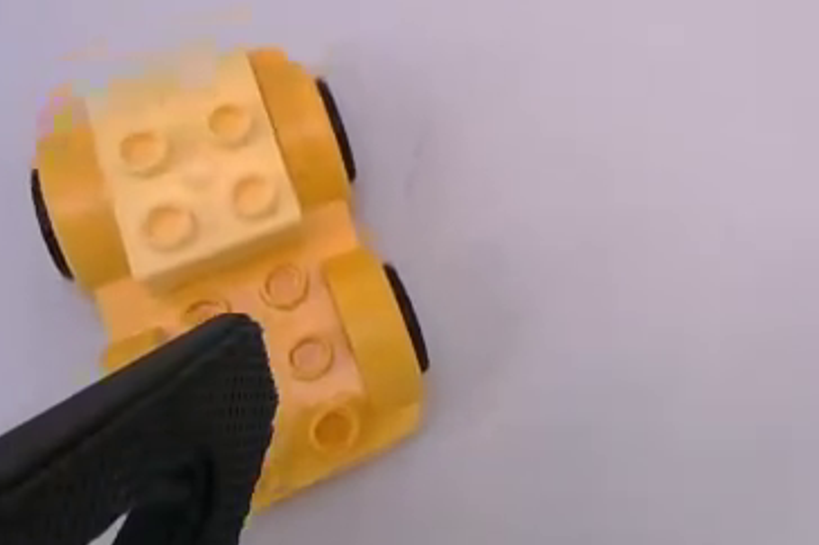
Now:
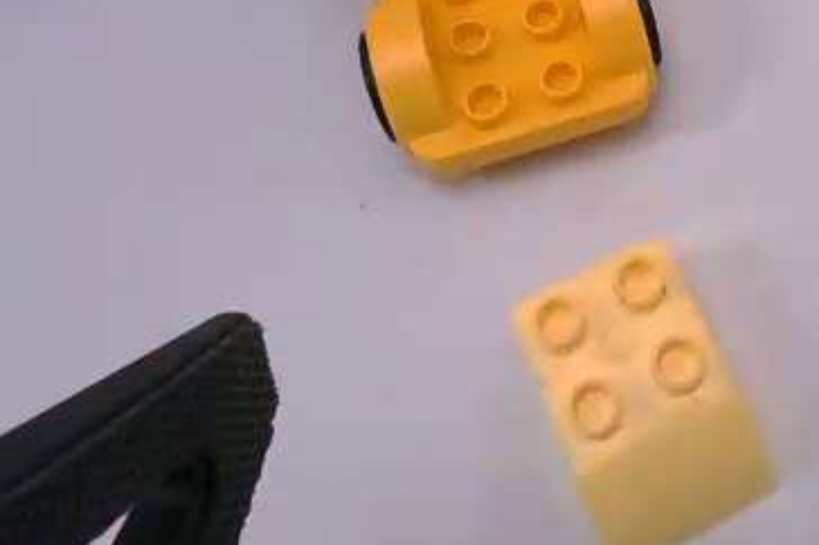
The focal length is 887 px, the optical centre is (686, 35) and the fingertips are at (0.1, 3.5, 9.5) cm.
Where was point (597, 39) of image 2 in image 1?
[367, 373]
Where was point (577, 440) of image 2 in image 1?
out of view
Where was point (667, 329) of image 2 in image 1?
out of view
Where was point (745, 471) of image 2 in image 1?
out of view
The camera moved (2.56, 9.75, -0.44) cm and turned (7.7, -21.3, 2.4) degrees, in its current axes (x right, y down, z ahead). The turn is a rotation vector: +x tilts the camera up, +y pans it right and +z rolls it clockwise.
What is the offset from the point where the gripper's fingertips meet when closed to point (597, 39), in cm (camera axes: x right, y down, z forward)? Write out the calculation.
In image 1: (367, 373)
Lens distortion: small
Without the rotation = (367, 373) rotated by (-7.7, 21.3, -2.4) degrees = (718, 500)
Shift in y = 500 - 39 = 461 px
Pixels from centre = 500 - 35 = 465 px
Depth = (focal length * move down - pixels from centre * move ahead) / shift = (887 * 9.75 - 465 * (-0.44)) / 461 = (8648.25 - (-204.6)) / 461 = 8852.85 / 461 = 19.2 cm
Right of the camera = (x - centre x) * depth / focal length = (597 - 686) * 19.2 / 887 = -1.9 cm
Down from the camera = (y - centre y) * depth / focal length = (39 - 35) * 19.2 / 887 = 0.1 cm
From the fingertips = (right, down, depth) - fingertips = (-1.9, 0.1, 19.2) - (0.1, 3.5, 9.5) = (-2.0, -3.4, 9.7) cm
Is that point where the fingertips would close? no
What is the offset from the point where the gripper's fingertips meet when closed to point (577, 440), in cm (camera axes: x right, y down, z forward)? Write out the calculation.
In image 1: out of view, so can't triangulate
Depth ≈ 14.8 cm
Right of the camera = (x - centre x) * depth / focal length = (577 - 686) * 14.8 / 887 = -1.8 cm
Down from the camera = (y - centre y) * depth / focal length = (440 - 35) * 14.8 / 887 = 6.8 cm
From the fingertips = (right, down, depth) - fingertips = (-1.8, 6.8, 14.8) - (0.1, 3.5, 9.5) = (-1.9, 3.3, 5.3) cm
Is that point where the fingertips would close? no
